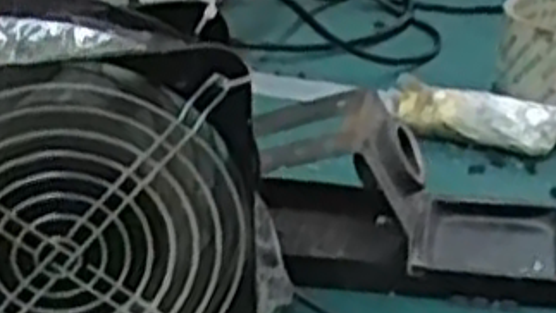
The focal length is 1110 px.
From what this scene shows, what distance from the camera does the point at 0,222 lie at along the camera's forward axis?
0.399 meters

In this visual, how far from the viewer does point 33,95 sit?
38.1 centimetres

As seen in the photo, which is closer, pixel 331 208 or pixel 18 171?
pixel 18 171

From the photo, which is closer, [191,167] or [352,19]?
[191,167]

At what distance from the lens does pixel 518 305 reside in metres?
0.503

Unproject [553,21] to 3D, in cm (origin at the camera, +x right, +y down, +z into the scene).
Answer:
(17.5, -8.6, 72.2)

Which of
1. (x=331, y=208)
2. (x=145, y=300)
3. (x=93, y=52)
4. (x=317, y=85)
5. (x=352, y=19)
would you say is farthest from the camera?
(x=352, y=19)

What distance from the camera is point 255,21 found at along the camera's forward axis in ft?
2.477

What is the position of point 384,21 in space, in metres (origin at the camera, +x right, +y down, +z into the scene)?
(0.079, -0.100, 0.834)

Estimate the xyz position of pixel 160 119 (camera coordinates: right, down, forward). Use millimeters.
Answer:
(-42, -13, 394)

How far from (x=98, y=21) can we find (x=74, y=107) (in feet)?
0.172

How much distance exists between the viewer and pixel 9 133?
1.266ft

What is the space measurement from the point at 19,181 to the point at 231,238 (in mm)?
85

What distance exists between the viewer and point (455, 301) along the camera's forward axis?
507 mm

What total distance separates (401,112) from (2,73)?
32.5cm

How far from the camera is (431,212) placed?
552mm

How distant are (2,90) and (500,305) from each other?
0.812ft

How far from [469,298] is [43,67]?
0.231 m

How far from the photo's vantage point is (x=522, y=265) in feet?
1.732

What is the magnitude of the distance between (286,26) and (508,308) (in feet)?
1.002

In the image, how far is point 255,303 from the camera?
448 mm

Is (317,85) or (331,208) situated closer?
(331,208)

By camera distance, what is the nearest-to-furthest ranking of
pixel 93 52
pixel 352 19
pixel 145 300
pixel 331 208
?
pixel 93 52 → pixel 145 300 → pixel 331 208 → pixel 352 19
